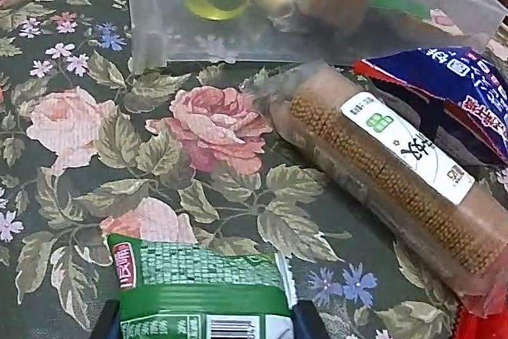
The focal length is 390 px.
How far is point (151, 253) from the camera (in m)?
0.11
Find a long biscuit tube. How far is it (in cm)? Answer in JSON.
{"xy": [391, 175], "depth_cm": 13.5}
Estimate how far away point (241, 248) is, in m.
0.14
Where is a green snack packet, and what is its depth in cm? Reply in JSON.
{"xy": [199, 309], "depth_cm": 10.1}
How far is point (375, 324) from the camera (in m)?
0.13
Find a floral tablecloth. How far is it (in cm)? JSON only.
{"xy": [58, 156], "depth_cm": 15.8}
